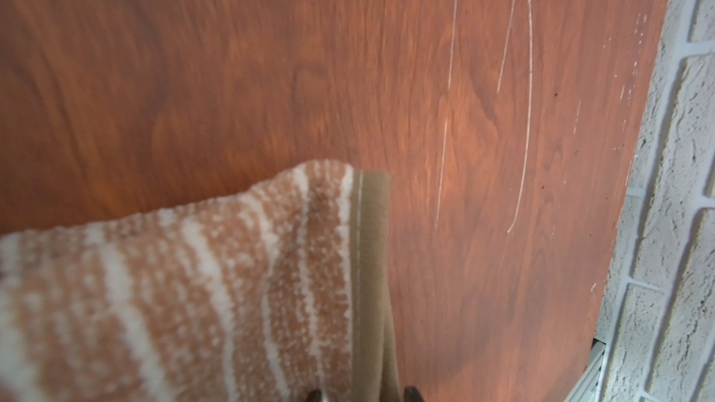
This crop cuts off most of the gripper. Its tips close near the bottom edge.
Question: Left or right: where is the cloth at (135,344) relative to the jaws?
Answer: left

